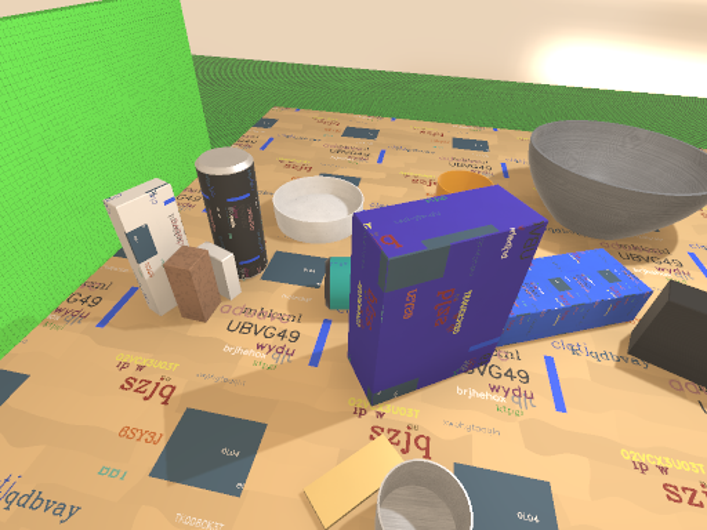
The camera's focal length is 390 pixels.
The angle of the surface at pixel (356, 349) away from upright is 0°.
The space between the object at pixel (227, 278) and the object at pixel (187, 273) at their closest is 0.3 in.
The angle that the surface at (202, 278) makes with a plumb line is 0°.
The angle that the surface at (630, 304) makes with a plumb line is 0°.
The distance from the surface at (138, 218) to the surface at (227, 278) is 3.8 in.
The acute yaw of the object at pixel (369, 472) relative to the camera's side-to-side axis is 35°.
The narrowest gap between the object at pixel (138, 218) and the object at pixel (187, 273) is 0.3 in.
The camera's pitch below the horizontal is 40°.
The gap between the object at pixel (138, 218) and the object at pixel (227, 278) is 0.2 in.
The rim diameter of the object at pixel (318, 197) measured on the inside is 4.5 in.
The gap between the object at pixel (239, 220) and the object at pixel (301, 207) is 1.8 in.
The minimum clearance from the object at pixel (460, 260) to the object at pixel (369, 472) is 1.0 in.
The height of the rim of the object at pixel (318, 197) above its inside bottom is 1.0 in.
